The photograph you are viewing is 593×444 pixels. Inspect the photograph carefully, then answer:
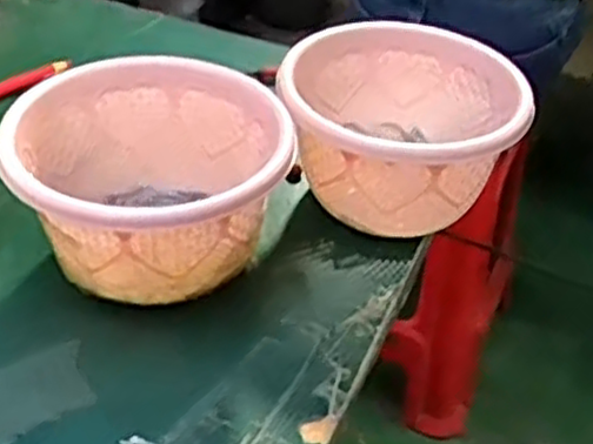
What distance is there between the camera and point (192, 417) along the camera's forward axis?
413 millimetres

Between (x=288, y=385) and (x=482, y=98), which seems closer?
(x=288, y=385)

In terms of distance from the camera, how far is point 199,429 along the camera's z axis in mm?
409

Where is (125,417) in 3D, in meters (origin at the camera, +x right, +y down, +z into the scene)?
(-0.082, 0.094, 0.414)

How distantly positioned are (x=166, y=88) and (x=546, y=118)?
51.32 inches

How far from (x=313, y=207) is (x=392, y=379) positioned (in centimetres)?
74.7

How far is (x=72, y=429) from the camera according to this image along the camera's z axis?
0.410 m

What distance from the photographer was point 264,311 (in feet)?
1.560

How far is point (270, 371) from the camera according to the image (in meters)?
0.440

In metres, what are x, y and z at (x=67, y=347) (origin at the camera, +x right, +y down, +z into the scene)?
(-0.118, 0.065, 0.447)

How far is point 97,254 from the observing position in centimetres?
42.9

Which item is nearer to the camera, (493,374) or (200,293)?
(200,293)

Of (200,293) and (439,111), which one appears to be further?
(439,111)

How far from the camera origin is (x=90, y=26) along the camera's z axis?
0.685 metres

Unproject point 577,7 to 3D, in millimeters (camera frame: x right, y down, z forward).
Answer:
(326, -250, 982)

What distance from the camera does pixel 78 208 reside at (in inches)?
15.86

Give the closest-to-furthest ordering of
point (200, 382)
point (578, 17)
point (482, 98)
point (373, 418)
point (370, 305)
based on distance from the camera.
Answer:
point (200, 382), point (370, 305), point (482, 98), point (578, 17), point (373, 418)

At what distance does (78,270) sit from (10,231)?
0.261 feet

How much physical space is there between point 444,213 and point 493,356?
0.813 m

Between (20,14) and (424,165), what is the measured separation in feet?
1.320

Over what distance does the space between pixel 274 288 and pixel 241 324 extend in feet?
0.113

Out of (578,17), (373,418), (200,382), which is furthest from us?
(373,418)

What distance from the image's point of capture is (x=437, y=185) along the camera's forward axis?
0.477m
